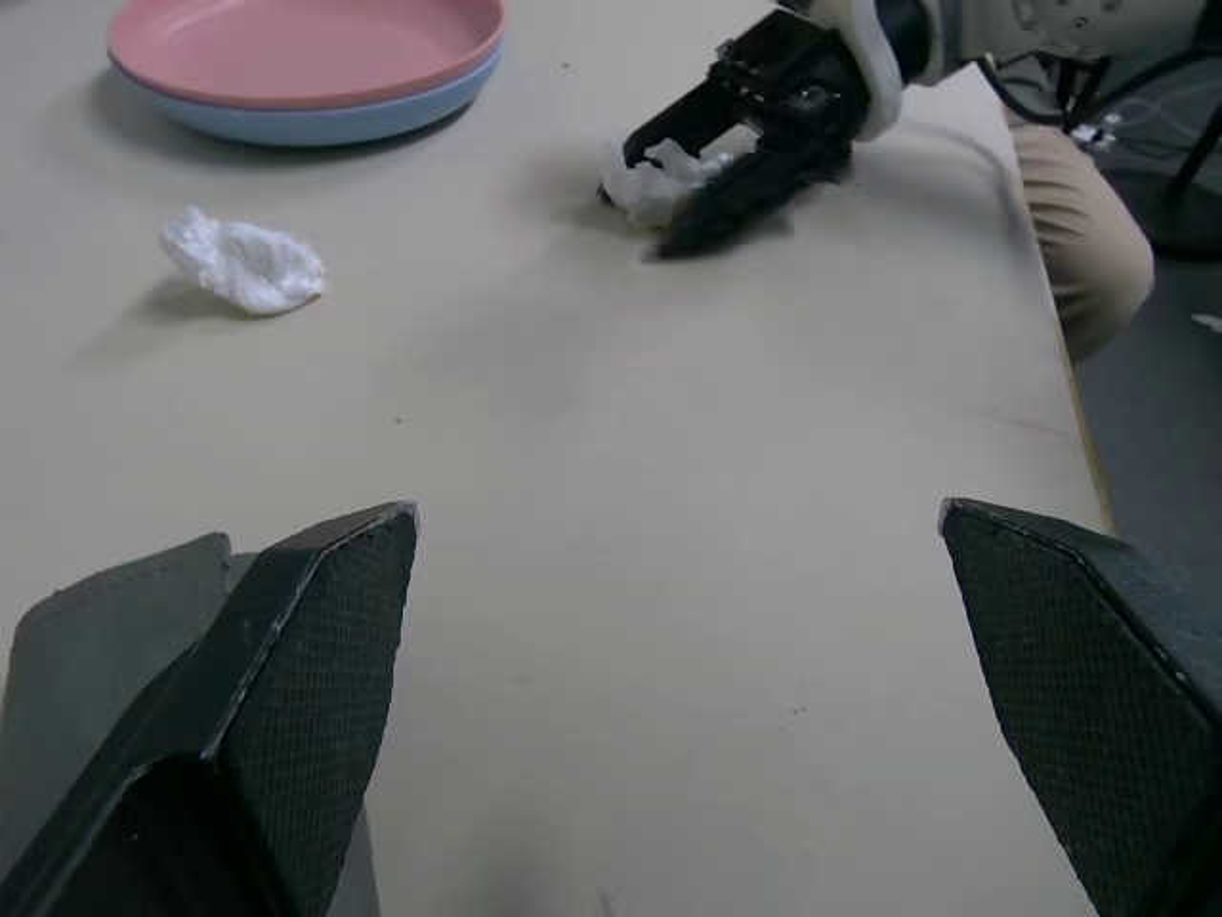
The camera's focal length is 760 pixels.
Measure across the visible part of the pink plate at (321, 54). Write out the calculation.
Actual size ≈ 18.2 cm
Endpoints: (111, 54), (491, 54)
Apparent size = 491 − 111 = 380 px
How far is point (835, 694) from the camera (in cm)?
18.1
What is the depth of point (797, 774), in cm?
16.8
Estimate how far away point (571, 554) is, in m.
0.205
